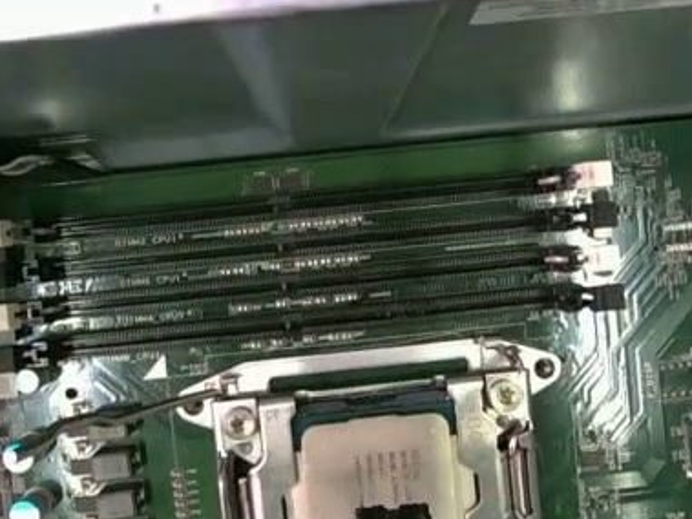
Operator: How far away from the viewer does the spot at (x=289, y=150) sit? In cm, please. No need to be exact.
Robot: 19 cm.
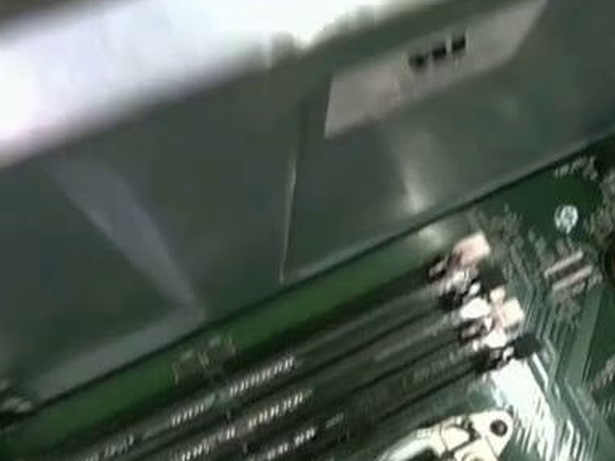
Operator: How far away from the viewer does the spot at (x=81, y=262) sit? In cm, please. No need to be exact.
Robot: 10 cm.
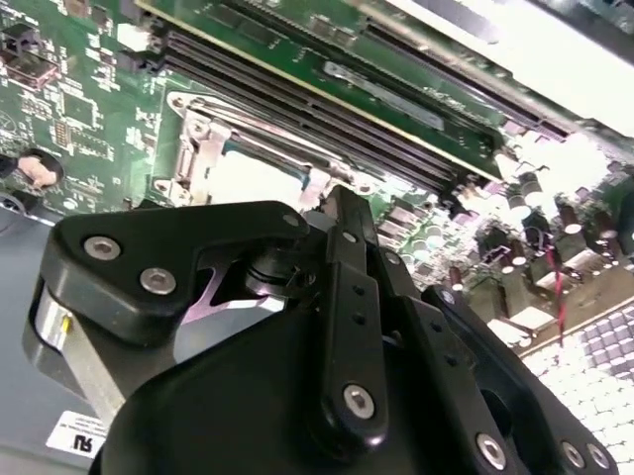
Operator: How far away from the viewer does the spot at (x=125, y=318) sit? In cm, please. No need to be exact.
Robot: 7 cm.
